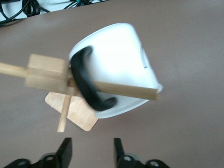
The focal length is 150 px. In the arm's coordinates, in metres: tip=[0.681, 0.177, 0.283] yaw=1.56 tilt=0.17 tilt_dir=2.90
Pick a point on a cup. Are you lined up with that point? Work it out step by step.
Cup: pixel (123, 50)
Spot straight below the gripper: (94, 123)
Offset right in the picture ≈ 0.036 m
Offset up in the picture ≈ 0.108 m
Picture right, in the arm's axes = (cos(yaw), sin(yaw)) = (cos(1.56), sin(1.56)) = (0.011, 1.000)
Picture up, in the arm's axes = (-sin(yaw), cos(yaw)) = (-1.000, 0.011)
Move = offset right * picture right + offset up * picture up = 0.036 * (0.011, 1.000) + 0.108 * (-1.000, 0.011) = (-0.108, 0.037) m
New position = tip + move = (0.681, 0.177) + (-0.108, 0.037) = (0.573, 0.214) m
Distance to move = sqrt((-0.108)^2 + 0.037^2) = 0.114 m
Lined up (within 0.02 m)? 0.114 >= 0.02, so no
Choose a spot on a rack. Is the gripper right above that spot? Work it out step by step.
Rack: pixel (46, 72)
Spot straight below the gripper: (94, 123)
Offset right in the picture ≈ -0.032 m
Offset up in the picture ≈ 0.075 m
Picture right, in the arm's axes = (cos(yaw), sin(yaw)) = (cos(1.56), sin(1.56)) = (0.011, 1.000)
Picture up, in the arm's axes = (-sin(yaw), cos(yaw)) = (-1.000, 0.011)
Move = offset right * picture right + offset up * picture up = -0.032 * (0.011, 1.000) + 0.075 * (-1.000, 0.011) = (-0.075, -0.031) m
New position = tip + move = (0.681, 0.177) + (-0.075, -0.031) = (0.606, 0.146) m
Distance to move = sqrt((-0.075)^2 + (-0.031)^2) = 0.081 m
Lined up (within 0.02 m)? 0.081 >= 0.02, so no
